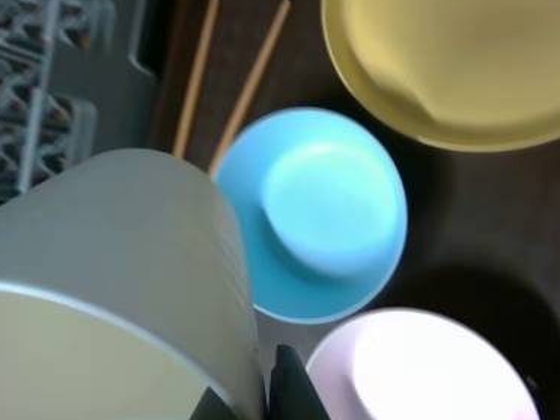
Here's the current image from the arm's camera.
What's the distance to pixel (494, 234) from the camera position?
The image puts pixel (494, 234) at a depth of 0.279 m.
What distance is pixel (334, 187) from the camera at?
The distance from the camera to pixel (334, 187) is 0.315 m.
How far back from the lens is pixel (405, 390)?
Pixel (405, 390) lies at roughly 0.293 m from the camera.
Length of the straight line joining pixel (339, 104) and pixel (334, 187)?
Pixel (339, 104) and pixel (334, 187) are 0.053 m apart.
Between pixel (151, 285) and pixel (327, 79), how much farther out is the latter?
The range offset of pixel (327, 79) beyond pixel (151, 285) is 0.243 m.
